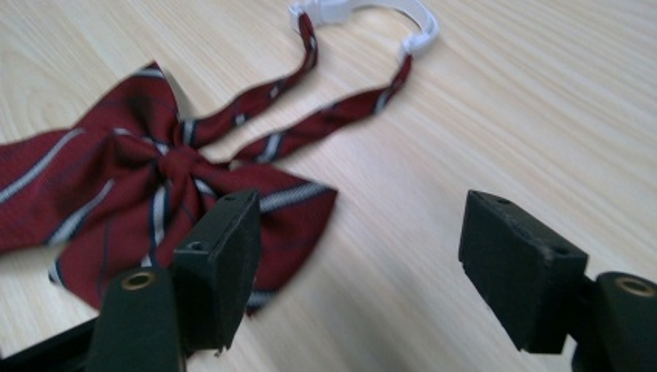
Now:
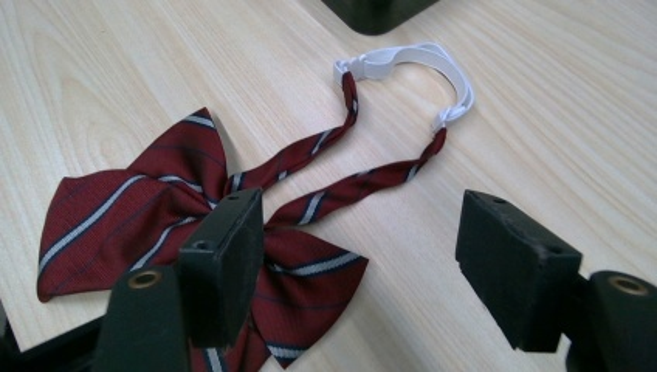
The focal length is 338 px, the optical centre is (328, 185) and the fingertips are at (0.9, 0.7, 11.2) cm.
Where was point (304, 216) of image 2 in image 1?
[265, 155]
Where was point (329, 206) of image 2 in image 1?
[292, 144]
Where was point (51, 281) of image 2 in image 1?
out of view
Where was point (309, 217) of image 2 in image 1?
[270, 156]
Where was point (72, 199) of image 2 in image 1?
[5, 161]
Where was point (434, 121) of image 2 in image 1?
[399, 54]
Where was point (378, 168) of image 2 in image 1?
[342, 102]
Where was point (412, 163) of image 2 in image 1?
[379, 92]
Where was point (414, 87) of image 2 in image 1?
[376, 29]
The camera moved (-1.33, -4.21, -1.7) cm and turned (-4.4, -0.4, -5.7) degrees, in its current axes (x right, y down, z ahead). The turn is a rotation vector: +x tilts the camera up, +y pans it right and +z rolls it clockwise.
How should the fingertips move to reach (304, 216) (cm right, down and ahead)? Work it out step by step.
In image 1: (265, 155)
Lens distortion: small
Without the rotation = (265, 155) rotated by (4.4, 0.4, 5.7) degrees = (271, 123)
Parallax in y = 123 - 216 = -93 px
Pixels from centre = 123 - 185 = -62 px
Depth = (focal length * move down - pixels from centre * move ahead) / parallax = (338 * (-4.21) - (-62) * (-1.7)) / (-93) = (-1422.98 - 105.4) / (-93) = -1528.38 / (-93) = 16.4 cm
Right of the camera = (x - centre x) * depth / focal length = (304 - 328) * 16.4 / 338 = -1.2 cm
Down from the camera = (y - centre y) * depth / focal length = (216 - 185) * 16.4 / 338 = 1.5 cm
From the fingertips = (right, down, depth) - fingertips = (-1.2, 1.5, 16.4) - (0.9, 0.7, 11.2) = (-2.1, 0.8, 5.2) cm
Would the fingertips close on that exact spot? no
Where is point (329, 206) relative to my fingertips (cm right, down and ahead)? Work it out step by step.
In image 1: (292, 144)
Lens distortion: small
Without the rotation = (292, 144) rotated by (4.4, 0.4, 5.7) degrees = (300, 114)
Parallax in y = 114 - 206 = -92 px
Pixels from centre = 114 - 185 = -71 px
Depth = (focal length * move down - pixels from centre * move ahead) / parallax = (338 * (-4.21) - (-71) * (-1.7)) / (-92) = (-1422.98 - 120.7) / (-92) = -1543.68 / (-92) = 16.8 cm
Right of the camera = (x - centre x) * depth / focal length = (329 - 328) * 16.8 / 338 = 0.0 cm
Down from the camera = (y - centre y) * depth / focal length = (206 - 185) * 16.8 / 338 = 1.0 cm
From the fingertips = (right, down, depth) - fingertips = (0.0, 1.0, 16.8) - (0.9, 0.7, 11.2) = (-0.9, 0.3, 5.6) cm
Would the fingertips close on that exact spot? no
